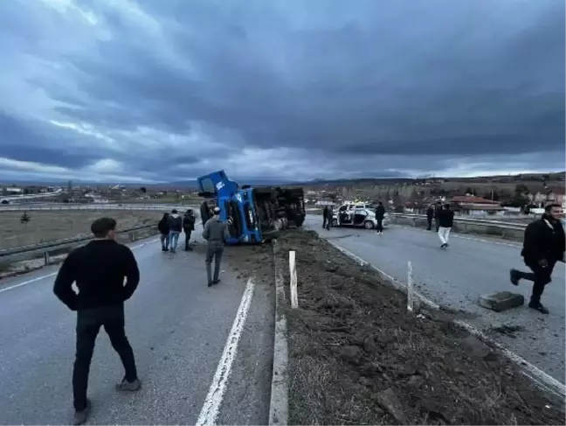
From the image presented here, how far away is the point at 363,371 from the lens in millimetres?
4250

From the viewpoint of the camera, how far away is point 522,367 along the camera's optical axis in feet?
15.4

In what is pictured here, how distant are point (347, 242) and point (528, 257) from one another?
12.2 meters

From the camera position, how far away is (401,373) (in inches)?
165

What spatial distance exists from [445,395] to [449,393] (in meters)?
0.09

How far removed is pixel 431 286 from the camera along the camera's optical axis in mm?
9000

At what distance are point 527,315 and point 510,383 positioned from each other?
305 centimetres

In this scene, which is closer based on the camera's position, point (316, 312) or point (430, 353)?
point (430, 353)

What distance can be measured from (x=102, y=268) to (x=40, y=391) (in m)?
1.70

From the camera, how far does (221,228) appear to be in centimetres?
941

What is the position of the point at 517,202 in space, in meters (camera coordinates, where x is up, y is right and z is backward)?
(2.11, 47.25, -77.00)

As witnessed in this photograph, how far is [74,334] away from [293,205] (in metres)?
17.6

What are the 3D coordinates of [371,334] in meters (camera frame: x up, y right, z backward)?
(-1.65, 1.20, -5.19)

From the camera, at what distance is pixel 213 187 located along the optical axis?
16.6 meters

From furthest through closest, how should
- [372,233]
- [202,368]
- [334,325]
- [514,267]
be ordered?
[372,233] → [514,267] → [334,325] → [202,368]

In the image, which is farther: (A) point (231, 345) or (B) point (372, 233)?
(B) point (372, 233)

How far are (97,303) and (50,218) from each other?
58.7 metres

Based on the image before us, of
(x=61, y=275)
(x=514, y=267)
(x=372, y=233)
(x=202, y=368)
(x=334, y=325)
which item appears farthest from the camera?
(x=372, y=233)

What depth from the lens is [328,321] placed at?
5789 mm

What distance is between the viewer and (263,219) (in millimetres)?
17781

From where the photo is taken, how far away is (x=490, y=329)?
6059 millimetres

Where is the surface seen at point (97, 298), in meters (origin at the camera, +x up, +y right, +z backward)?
(-0.81, -1.77, -3.63)
